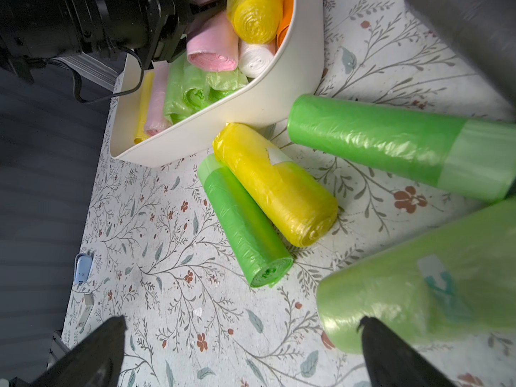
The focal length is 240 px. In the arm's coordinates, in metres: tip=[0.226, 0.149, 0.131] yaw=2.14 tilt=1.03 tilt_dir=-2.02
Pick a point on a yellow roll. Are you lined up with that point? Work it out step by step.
Yellow roll: pixel (276, 184)
Spot straight below the gripper: (327, 317)
Error right in the image ≈ -0.033 m
Error up in the image ≈ 0.091 m
Image right, in the arm's axes = (cos(yaw), sin(yaw)) = (cos(2.14), sin(2.14)) = (-0.539, 0.842)
Image up, in the arm's axes = (-sin(yaw), cos(yaw)) = (-0.842, -0.539)
Move = error right × image right + error up × image up = -0.033 × (-0.539, 0.842) + 0.091 × (-0.842, -0.539) = (-0.059, -0.077) m
Goal = tip + move = (0.226, 0.149) + (-0.059, -0.077) = (0.167, 0.072) m
Distance to move = √((-0.059)² + (-0.077)²) = 0.097 m
Lined up (within 0.02 m)? 0.097 ≥ 0.02, so no
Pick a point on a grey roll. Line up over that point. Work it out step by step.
Grey roll: pixel (505, 41)
Spot straight below the gripper: (327, 317)
Error right in the image ≈ 0.113 m
Error up in the image ≈ 0.136 m
Image right, in the arm's axes = (cos(yaw), sin(yaw)) = (cos(2.14), sin(2.14)) = (-0.539, 0.842)
Image up, in the arm's axes = (-sin(yaw), cos(yaw)) = (-0.842, -0.539)
Move = error right × image right + error up × image up = 0.113 × (-0.539, 0.842) + 0.136 × (-0.842, -0.539) = (-0.175, 0.022) m
Goal = tip + move = (0.226, 0.149) + (-0.175, 0.022) = (0.051, 0.171) m
Distance to move = √((-0.175)² + 0.022²) = 0.176 m
Lined up already (within 0.02 m)? 0.176 ≥ 0.02, so no
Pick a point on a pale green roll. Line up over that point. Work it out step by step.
Pale green roll: pixel (468, 281)
Spot straight below the gripper: (327, 317)
Error right in the image ≈ 0.070 m
Error up in the image ≈ 0.019 m
Image right, in the arm's axes = (cos(yaw), sin(yaw)) = (cos(2.14), sin(2.14)) = (-0.539, 0.842)
Image up, in the arm's axes = (-sin(yaw), cos(yaw)) = (-0.842, -0.539)
Move = error right × image right + error up × image up = 0.070 × (-0.539, 0.842) + 0.019 × (-0.842, -0.539) = (-0.054, 0.049) m
Goal = tip + move = (0.226, 0.149) + (-0.054, 0.049) = (0.172, 0.198) m
Distance to move = √((-0.054)² + 0.049²) = 0.073 m
Lined up already (within 0.02 m)? 0.073 ≥ 0.02, so no
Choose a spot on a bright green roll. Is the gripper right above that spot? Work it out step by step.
Bright green roll: pixel (243, 225)
Spot straight below the gripper: (327, 317)
Error right in the image ≈ -0.074 m
Error up in the image ≈ 0.066 m
Image right, in the arm's axes = (cos(yaw), sin(yaw)) = (cos(2.14), sin(2.14)) = (-0.539, 0.842)
Image up, in the arm's axes = (-sin(yaw), cos(yaw)) = (-0.842, -0.539)
Move = error right × image right + error up × image up = -0.074 × (-0.539, 0.842) + 0.066 × (-0.842, -0.539) = (-0.016, -0.098) m
Goal = tip + move = (0.226, 0.149) + (-0.016, -0.098) = (0.210, 0.051) m
Distance to move = √((-0.016)² + (-0.098)²) = 0.099 m
Lined up (within 0.02 m)? 0.099 ≥ 0.02, so no
